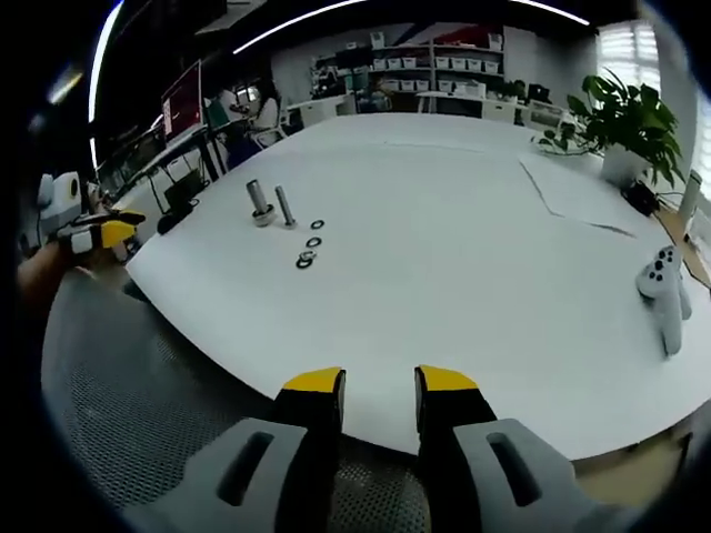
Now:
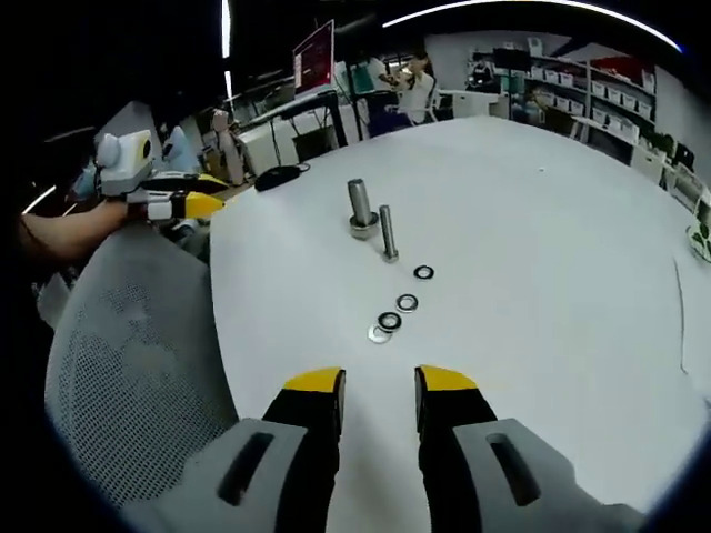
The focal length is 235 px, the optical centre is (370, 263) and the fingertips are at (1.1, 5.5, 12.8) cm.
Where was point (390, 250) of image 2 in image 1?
[289, 220]
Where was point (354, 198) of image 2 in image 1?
[254, 194]
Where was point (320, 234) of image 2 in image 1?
[233, 235]
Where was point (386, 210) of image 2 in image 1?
[280, 190]
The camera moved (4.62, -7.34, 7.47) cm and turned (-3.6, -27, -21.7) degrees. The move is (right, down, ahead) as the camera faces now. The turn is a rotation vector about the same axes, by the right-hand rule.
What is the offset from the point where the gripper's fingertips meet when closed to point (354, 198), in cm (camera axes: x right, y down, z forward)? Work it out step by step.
Match in image 1: (254, 194)
Lens distortion: too large to triangulate
Depth by eye ~ 24.0 cm
Right of the camera ~ -1.6 cm
Down from the camera ~ -6.9 cm
From the fingertips = (right, down, depth) - fingertips = (-1.6, -6.9, 24.0) - (1.1, 5.5, 12.8) = (-2.7, -12.4, 11.2) cm
Between the fingers? no
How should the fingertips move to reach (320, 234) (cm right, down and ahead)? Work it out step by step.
Match in image 1: (233, 235)
Lens distortion: too large to triangulate
Depth by eye ~ 29.0 cm
Right of the camera ~ -6.3 cm
Down from the camera ~ -3.7 cm
From the fingertips = (right, down, depth) - fingertips = (-6.3, -3.7, 29.0) - (1.1, 5.5, 12.8) = (-7.4, -9.2, 16.2) cm
Between the fingers? no
